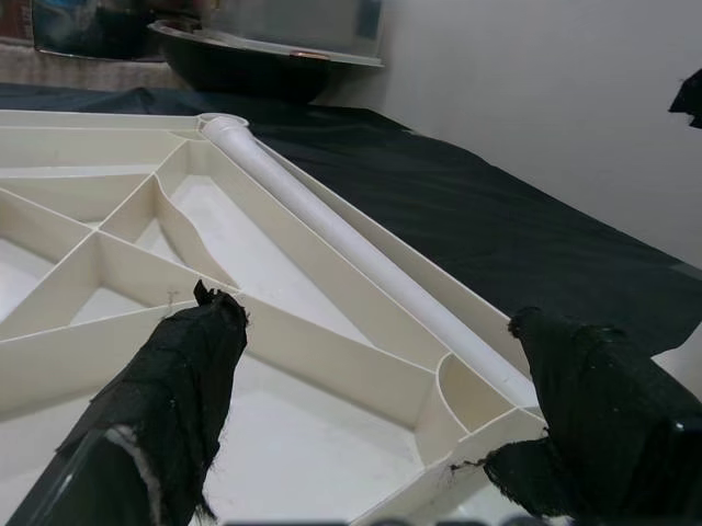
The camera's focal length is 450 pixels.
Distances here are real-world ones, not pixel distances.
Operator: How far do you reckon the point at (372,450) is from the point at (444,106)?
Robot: 710 millimetres
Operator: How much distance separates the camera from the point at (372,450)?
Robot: 187 millimetres
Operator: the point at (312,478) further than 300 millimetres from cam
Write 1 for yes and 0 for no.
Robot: 0
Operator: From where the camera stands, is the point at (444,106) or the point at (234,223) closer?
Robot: the point at (234,223)
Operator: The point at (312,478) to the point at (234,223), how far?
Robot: 217 millimetres
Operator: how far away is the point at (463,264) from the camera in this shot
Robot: 372 millimetres
